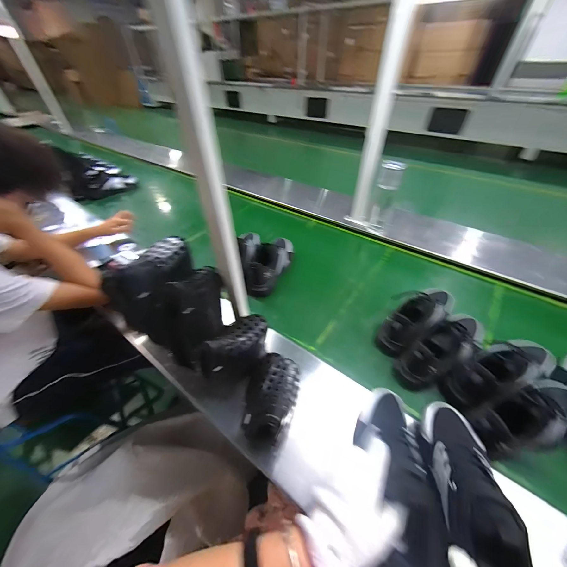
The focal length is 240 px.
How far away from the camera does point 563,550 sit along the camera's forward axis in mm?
361

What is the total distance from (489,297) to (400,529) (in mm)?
689

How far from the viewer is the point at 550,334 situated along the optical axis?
0.61m

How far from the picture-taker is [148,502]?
0.68 metres

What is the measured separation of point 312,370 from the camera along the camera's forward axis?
54.2 cm

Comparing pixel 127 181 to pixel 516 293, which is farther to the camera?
pixel 127 181

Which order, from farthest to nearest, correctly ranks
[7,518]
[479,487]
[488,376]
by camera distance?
[7,518] → [488,376] → [479,487]

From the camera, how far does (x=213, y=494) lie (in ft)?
2.57

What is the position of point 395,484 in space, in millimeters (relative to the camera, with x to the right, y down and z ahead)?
(153, 276, 331)

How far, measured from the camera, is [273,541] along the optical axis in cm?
27.5

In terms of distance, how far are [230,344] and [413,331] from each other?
410 millimetres

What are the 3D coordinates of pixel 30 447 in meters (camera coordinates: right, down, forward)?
(-1.103, 0.718, 1.057)

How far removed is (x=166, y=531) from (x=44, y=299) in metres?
0.69

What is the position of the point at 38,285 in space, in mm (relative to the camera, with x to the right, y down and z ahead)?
(-566, 5, 560)

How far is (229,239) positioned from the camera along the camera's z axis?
414mm

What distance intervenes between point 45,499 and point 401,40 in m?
1.72

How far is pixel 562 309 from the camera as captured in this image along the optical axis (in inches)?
24.01

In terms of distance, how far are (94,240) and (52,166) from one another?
297 millimetres

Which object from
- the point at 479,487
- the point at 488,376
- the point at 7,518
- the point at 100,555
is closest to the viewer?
the point at 479,487

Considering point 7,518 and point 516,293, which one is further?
point 7,518

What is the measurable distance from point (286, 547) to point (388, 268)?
2.464 ft

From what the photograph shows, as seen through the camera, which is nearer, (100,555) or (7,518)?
(100,555)

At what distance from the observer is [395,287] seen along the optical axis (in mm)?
780
